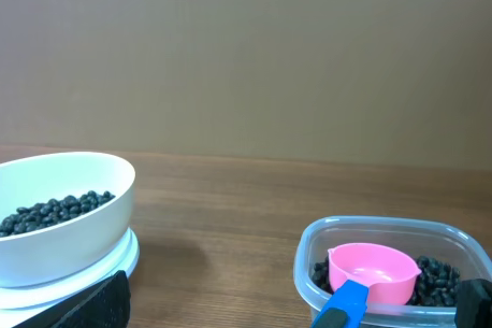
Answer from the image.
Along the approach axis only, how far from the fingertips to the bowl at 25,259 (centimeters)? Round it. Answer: 14 centimeters
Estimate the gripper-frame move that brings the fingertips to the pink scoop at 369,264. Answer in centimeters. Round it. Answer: 6 centimeters to the right; 14 centimeters down; 18 centimeters forward
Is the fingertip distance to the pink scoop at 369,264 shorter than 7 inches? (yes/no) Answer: No
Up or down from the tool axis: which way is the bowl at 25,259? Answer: Down
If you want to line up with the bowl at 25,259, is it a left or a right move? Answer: Left
